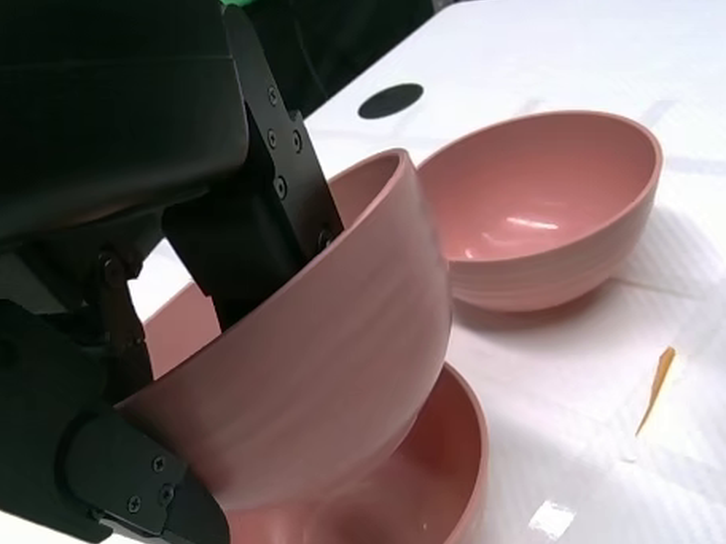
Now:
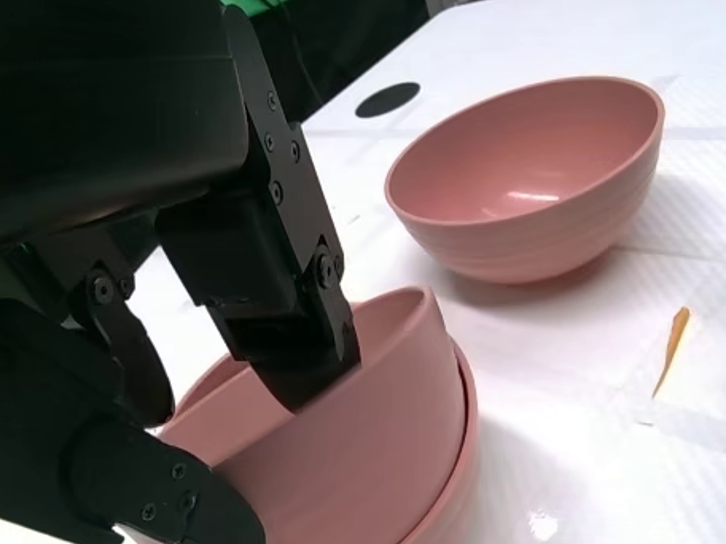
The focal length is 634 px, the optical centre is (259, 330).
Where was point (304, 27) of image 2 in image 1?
[307, 12]
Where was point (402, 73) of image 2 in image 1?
[404, 74]
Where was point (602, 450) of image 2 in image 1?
[588, 484]
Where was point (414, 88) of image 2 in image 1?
[417, 90]
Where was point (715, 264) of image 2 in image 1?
[702, 305]
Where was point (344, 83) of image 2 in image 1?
[346, 77]
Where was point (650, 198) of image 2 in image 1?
[645, 233]
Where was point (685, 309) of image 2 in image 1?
[670, 349]
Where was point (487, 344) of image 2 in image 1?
[485, 369]
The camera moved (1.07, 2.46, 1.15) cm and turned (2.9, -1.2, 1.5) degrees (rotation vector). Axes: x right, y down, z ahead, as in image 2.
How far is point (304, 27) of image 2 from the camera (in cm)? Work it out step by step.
Same point in image 1: (307, 12)
Lens distortion: small
Corrected for the turn = (307, 12) rotated by (-2.9, 1.2, -1.5) degrees = (311, 49)
Parallax in y = 49 - 27 = 22 px
Pixels from centre = 49 - 330 = -281 px
Depth = (focal length * move down - pixels from centre * move ahead) / parallax = (634 * 2.46 - (-281) * 1.15) / 22 = (1559.64 - (-323.15)) / 22 = 1882.79 / 22 = 85.6 cm
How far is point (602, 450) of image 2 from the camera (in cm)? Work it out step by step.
Same point in image 1: (588, 484)
Lens distortion: small
Corrected for the turn = (588, 484) rotated by (-2.9, 1.2, -1.5) degrees = (614, 511)
Parallax in y = 511 - 450 = 61 px
Pixels from centre = 511 - 330 = 181 px
Depth = (focal length * move down - pixels from centre * move ahead) / parallax = (634 * 2.46 - 181 * 1.15) / 61 = (1559.64 - 208.15) / 61 = 1351.49 / 61 = 22.2 cm
